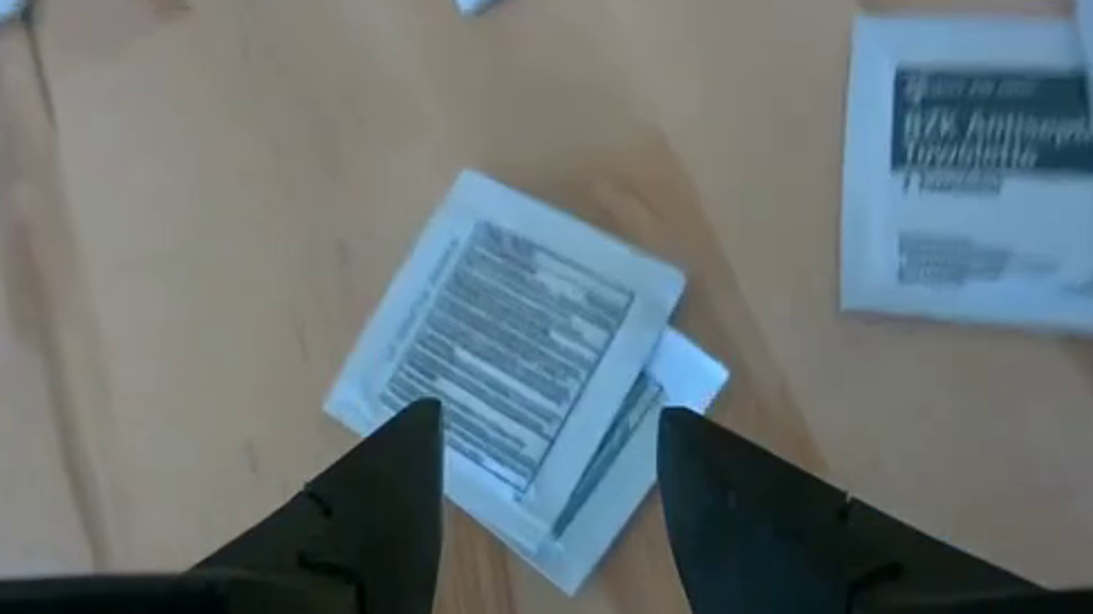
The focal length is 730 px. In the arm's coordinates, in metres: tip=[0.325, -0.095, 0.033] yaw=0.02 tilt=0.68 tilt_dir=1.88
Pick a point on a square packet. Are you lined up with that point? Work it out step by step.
Square packet: at (509, 357)
Spot straight below the gripper: (578, 450)
Gap right in the image ~ -0.013 m
Gap up in the image ~ 0.018 m
Image right, in the arm's axes = (cos(yaw), sin(yaw)) = (cos(0.02), sin(0.02)) = (1.000, 0.020)
Image up, in the arm's axes = (-sin(yaw), cos(yaw)) = (-0.020, 1.000)
Move = gap right * image right + gap up * image up = -0.013 * (1.000, 0.020) + 0.018 * (-0.020, 1.000) = (-0.013, 0.018) m
Target = tip + move = (0.325, -0.095) + (-0.013, 0.018) = (0.312, -0.077) m
Length of the move = sqrt((-0.013)**2 + 0.018**2) = 0.022 m
Lined up (within 0.02 m)? 0.022 >= 0.02, so no
